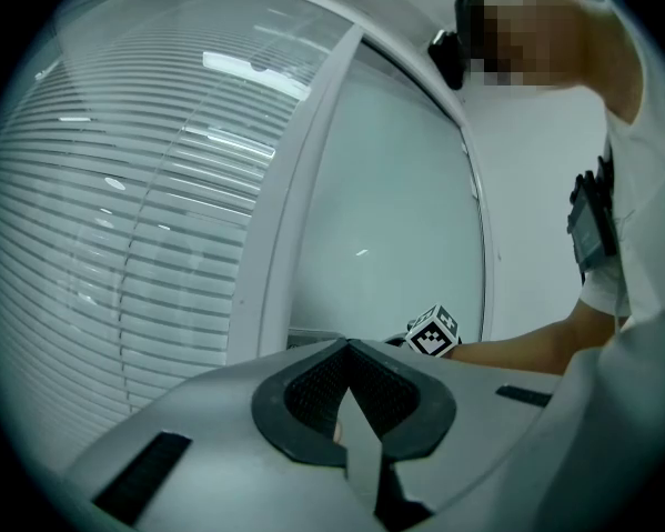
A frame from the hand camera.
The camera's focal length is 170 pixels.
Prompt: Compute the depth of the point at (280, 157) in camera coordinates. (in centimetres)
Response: 20.5 centimetres.

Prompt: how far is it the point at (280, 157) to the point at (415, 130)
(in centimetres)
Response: 58.0 centimetres.

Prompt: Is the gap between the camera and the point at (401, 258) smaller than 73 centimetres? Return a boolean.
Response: True

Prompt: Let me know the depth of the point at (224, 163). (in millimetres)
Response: 180 millimetres.

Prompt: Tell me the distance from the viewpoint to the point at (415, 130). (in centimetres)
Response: 47.1 centimetres.

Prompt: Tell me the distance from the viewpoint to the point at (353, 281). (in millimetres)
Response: 307 millimetres.

